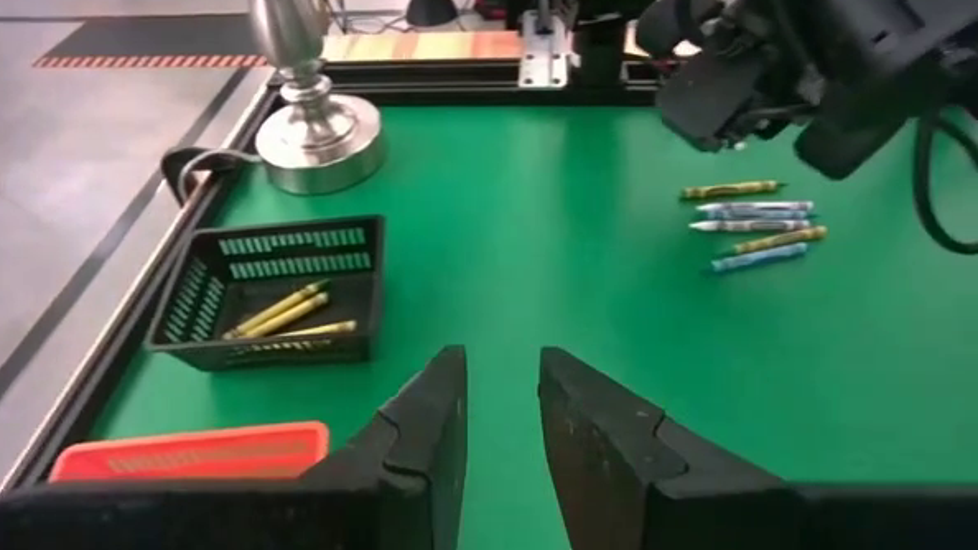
Would nudging the yellow-green crayon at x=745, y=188 a little to the right in the camera's view make the gap between the yellow-green crayon and the gripper smaller or larger?
1. larger
2. smaller
1
A person stands in front of the camera, facing it. Which of their hands, left or right, is farther from the black basket at x=244, y=265?
1. right
2. left
2
